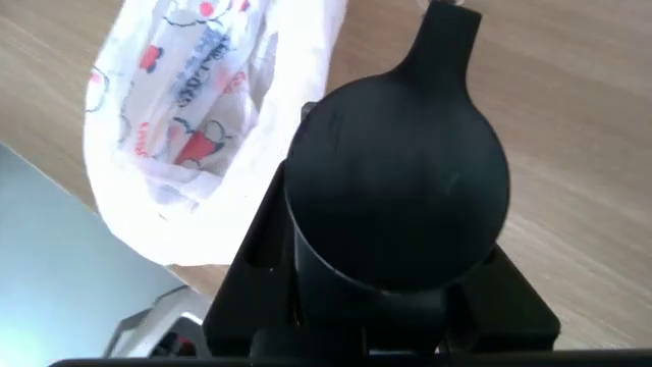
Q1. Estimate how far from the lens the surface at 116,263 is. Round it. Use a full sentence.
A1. From the lens, the surface at 116,263 is about 118 cm away.

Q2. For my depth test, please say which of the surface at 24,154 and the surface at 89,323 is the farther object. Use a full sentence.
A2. In terms of distance to the camera, between the surface at 24,154 and the surface at 89,323 the larger belongs to the surface at 89,323.

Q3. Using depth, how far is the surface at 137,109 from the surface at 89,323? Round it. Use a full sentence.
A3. The surface at 137,109 and the surface at 89,323 sit about 118 cm from each other.

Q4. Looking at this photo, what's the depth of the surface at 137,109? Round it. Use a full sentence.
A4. The surface at 137,109 sits 34 cm from the camera.

